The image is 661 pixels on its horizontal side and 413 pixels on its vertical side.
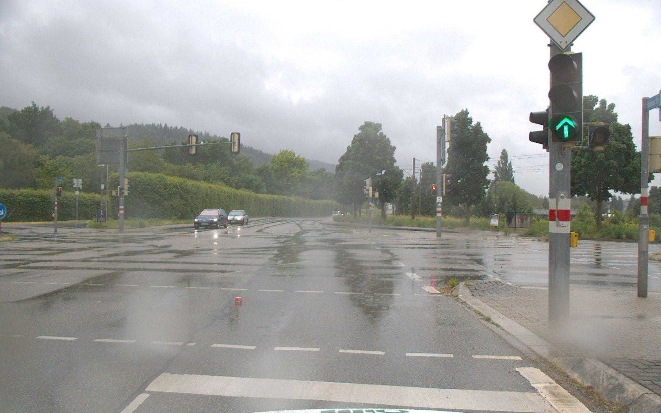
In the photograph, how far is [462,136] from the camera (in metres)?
44.7

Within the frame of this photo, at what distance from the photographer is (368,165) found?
182 feet

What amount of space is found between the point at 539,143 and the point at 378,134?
150 ft

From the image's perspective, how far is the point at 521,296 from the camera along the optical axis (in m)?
9.48

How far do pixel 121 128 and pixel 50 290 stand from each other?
101ft

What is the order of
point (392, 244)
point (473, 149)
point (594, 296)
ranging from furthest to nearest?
1. point (473, 149)
2. point (392, 244)
3. point (594, 296)

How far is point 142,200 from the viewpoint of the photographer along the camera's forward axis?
48297 millimetres

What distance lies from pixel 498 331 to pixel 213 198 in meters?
59.4

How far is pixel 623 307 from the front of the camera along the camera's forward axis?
8.65 metres

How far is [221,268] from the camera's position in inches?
543

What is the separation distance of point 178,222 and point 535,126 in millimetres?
42101

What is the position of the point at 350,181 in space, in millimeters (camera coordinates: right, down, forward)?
(1413, -1991, 52929)

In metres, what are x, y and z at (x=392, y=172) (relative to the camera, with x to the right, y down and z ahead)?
(5.47, -2.83, 53.76)

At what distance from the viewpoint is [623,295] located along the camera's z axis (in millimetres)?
9908

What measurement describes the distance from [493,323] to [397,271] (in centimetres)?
615

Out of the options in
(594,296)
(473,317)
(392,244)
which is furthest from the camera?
(392,244)

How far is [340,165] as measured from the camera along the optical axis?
211ft

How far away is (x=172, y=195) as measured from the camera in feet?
168

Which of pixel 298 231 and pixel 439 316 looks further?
pixel 298 231

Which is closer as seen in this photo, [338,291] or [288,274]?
[338,291]

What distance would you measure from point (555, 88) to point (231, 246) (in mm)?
15385

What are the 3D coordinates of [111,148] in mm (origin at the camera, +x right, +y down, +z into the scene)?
(-15664, -3606, 38689)

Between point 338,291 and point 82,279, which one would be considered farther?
point 82,279
